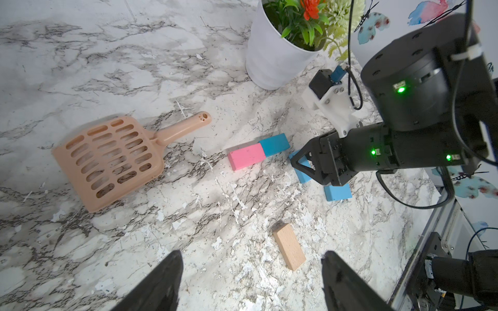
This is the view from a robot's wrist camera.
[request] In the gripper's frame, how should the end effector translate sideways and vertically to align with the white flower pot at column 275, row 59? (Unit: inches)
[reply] Shift 1.6 in to the right and 3.7 in up.
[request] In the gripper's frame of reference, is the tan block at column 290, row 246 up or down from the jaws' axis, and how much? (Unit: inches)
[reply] The TCP, moving up or down in the gripper frame to center on the tan block at column 290, row 246, needs to go 5.9 in down.
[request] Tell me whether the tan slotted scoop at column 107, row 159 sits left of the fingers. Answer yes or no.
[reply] Yes
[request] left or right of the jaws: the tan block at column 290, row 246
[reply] Pretty sure it's right.
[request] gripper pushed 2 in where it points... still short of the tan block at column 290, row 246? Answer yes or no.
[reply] Yes
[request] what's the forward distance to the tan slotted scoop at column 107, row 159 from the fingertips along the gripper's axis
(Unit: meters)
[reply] About 0.123 m along the axis.
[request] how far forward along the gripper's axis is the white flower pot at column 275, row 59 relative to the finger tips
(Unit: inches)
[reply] Still 10.4 in.
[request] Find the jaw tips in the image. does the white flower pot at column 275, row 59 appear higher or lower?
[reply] In the image, the white flower pot at column 275, row 59 appears higher than the jaw tips.
